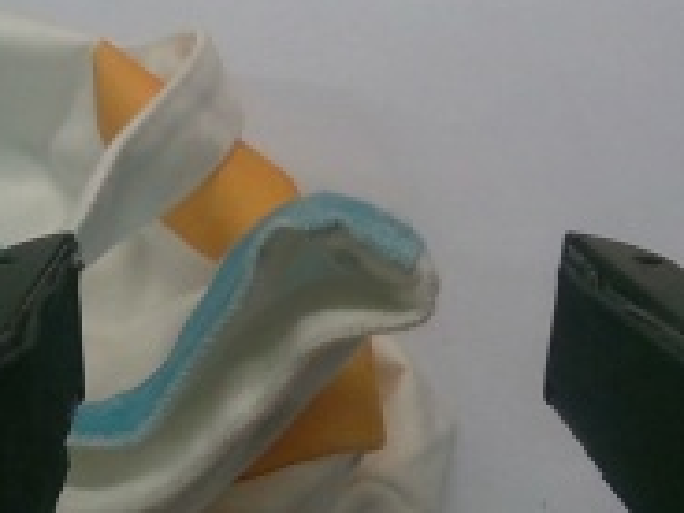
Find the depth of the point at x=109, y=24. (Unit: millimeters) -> 334 mm.
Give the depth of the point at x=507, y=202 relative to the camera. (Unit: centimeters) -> 26.3 cm.
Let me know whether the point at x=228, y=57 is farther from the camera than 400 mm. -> No.
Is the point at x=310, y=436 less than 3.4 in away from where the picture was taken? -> No.
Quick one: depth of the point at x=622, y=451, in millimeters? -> 88 mm.
